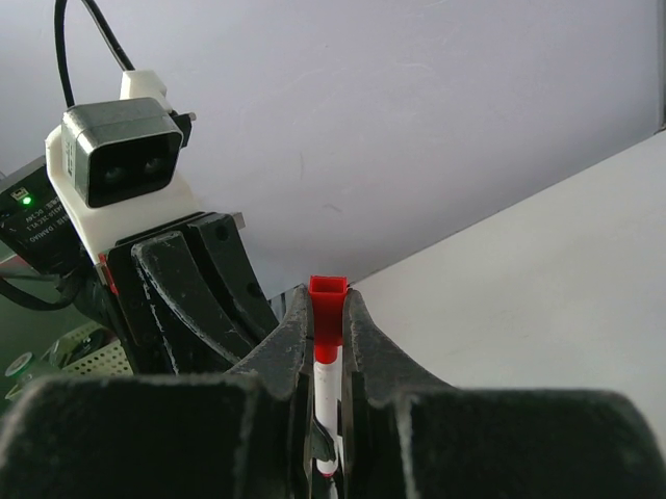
### Not the pixel distance, the real one: how far is the point at 439,104 from the point at 76,214, in m? Answer in JSON.
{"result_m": 0.59}

### Not the pixel distance, the real one: how far is the point at 589,366 from the point at 261,110, in m? Answer in JSON.
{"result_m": 0.54}

### Not the pixel distance, the real one: how far is the point at 209,159 from the point at 272,241, in m? Answer in JSON.
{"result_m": 0.18}

### As seen in the photo, which lies farther from the camera: the point at 589,366 or the point at 261,110? Answer in JSON.
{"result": "point at 261,110"}

